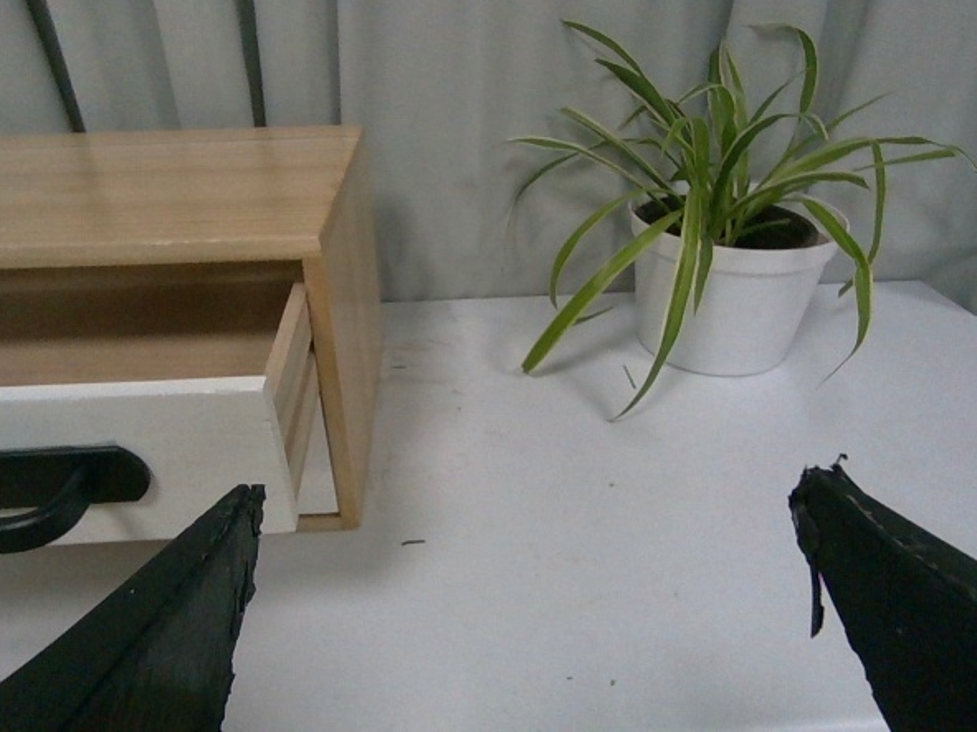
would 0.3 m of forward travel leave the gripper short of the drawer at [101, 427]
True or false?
false
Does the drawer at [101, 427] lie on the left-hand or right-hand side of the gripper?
Left.
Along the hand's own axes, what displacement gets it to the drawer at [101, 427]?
0.142 m left, 0.084 m down, 0.125 m forward.
